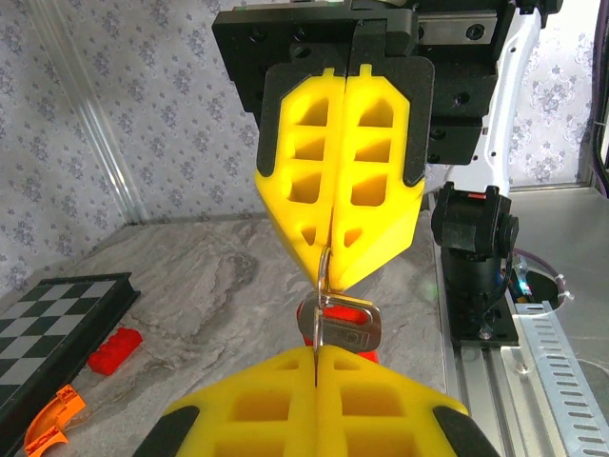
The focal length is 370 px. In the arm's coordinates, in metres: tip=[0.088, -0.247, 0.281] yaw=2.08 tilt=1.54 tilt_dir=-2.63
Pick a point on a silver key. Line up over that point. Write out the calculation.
Silver key: pixel (354, 337)
Going straight down, the gripper lands: below the image
Gap right in the image: about 0.011 m
Gap up in the image: about 0.020 m
Image right, in the arm's axes = (cos(yaw), sin(yaw)) = (cos(2.08), sin(2.08)) = (-0.487, 0.873)
Image up, in the arm's axes = (-sin(yaw), cos(yaw)) = (-0.873, -0.487)
Move = gap right * image right + gap up * image up = 0.011 * (-0.487, 0.873) + 0.020 * (-0.873, -0.487) = (-0.023, 0.000) m
New position = tip + move = (0.088, -0.247) + (-0.023, 0.000) = (0.065, -0.247) m
Distance to move = sqrt((-0.023)^2 + 0.000^2) = 0.023 m
Lined up before moving (within 0.02 m)? 0.023 >= 0.02, so no
